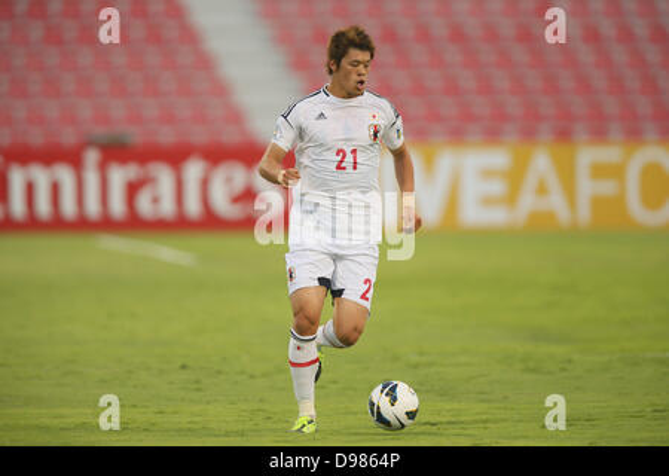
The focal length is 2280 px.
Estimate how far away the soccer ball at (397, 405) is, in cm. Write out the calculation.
Edges: (368, 404), (419, 404)
Actual span ~ 29.1 cm
Span in pixels = 419 - 368 = 51 px
Depth = focal length * actual span / span in pixels = 2280 * 29.1 / 51 = 1300.9 cm
